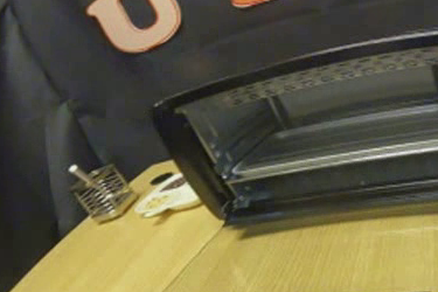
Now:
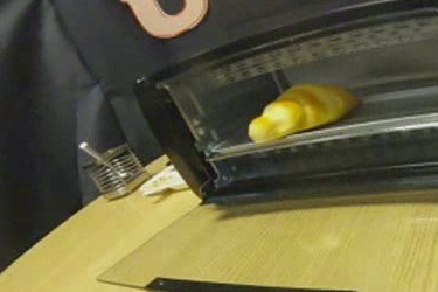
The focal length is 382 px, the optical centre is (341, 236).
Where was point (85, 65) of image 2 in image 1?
[51, 82]
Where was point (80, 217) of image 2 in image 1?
[71, 243]
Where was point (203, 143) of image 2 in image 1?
[221, 165]
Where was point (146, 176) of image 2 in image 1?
[135, 197]
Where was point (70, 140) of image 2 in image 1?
[42, 161]
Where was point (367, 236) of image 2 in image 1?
[397, 246]
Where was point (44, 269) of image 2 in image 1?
out of view
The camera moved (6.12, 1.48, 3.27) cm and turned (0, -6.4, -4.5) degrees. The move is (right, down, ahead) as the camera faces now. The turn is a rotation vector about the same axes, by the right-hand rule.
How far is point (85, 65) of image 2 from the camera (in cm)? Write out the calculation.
Match in image 1: (51, 82)
Lens distortion: too large to triangulate
Depth ≈ 88.9 cm
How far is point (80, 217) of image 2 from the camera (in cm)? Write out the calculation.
Match in image 1: (71, 243)
Lens distortion: too large to triangulate
Depth ≈ 59.5 cm
